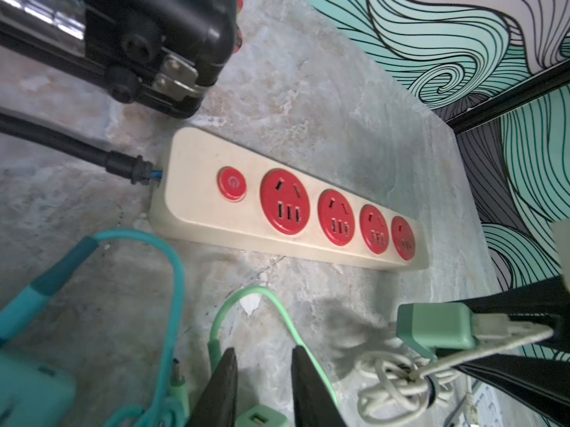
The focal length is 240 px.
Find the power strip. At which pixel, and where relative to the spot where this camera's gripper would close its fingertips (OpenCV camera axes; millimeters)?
(284,201), offset (7, -59, 46)

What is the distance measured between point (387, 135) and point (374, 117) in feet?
0.10

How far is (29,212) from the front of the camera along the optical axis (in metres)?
0.09

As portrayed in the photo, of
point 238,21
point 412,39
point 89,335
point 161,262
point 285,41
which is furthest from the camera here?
point 412,39

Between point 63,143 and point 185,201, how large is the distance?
0.06 metres

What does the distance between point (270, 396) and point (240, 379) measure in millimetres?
22

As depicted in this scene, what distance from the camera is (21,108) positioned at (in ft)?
0.31

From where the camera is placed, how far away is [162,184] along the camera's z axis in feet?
0.33

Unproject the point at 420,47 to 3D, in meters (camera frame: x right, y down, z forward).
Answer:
(0.231, -0.267, 0.441)

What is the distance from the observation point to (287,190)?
0.472 feet

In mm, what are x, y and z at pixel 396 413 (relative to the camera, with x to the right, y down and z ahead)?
(90, 152, 200)

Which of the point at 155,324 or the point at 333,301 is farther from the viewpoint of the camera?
the point at 333,301

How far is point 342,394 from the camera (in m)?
0.17

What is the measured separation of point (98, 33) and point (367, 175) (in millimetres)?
253

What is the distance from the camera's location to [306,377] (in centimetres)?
7.5

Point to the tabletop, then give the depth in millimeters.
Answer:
(335, 111), 270 millimeters

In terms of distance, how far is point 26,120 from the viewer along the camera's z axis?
0.311ft

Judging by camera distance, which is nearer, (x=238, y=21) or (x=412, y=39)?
(x=238, y=21)

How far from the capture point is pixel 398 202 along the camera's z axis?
1.022 ft
